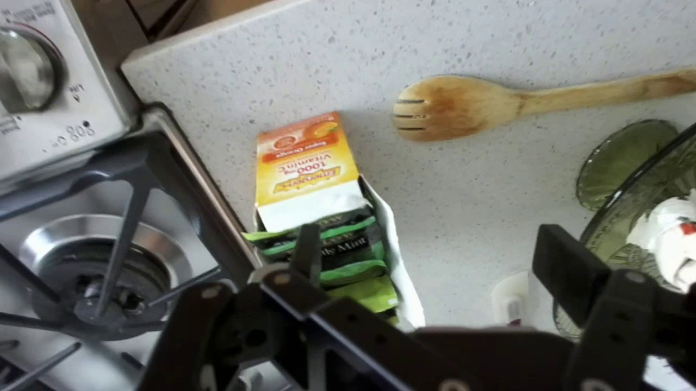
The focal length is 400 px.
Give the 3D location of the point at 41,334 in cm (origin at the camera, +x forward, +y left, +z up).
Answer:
(36.3, 28.2, -12.6)

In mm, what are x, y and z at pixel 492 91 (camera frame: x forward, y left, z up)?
(328, -116, 87)

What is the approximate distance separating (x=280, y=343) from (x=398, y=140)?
10.27 inches

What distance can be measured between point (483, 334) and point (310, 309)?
4.2 centimetres

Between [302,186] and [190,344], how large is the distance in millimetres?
164

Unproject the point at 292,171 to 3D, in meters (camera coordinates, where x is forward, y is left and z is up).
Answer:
(0.264, 0.038, 0.017)

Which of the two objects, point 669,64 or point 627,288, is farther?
point 669,64

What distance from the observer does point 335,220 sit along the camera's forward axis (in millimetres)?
226

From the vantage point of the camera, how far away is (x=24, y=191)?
280 mm

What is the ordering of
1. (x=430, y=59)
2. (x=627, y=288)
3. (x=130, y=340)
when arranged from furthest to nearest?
(x=130, y=340) > (x=430, y=59) > (x=627, y=288)

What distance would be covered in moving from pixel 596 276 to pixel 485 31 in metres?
0.245

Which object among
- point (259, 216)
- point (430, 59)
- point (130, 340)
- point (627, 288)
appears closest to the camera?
point (627, 288)

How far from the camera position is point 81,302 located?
370 millimetres

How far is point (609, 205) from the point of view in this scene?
0.271m

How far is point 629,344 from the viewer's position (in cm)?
8.3

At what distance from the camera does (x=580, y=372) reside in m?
0.072

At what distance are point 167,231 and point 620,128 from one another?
0.458 metres

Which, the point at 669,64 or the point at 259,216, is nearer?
the point at 259,216

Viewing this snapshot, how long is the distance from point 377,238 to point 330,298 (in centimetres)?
14.7

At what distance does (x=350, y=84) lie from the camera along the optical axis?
31.5 centimetres

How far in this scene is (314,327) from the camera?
9.2 cm

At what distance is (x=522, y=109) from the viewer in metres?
0.343

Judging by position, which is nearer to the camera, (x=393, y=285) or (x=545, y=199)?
(x=393, y=285)
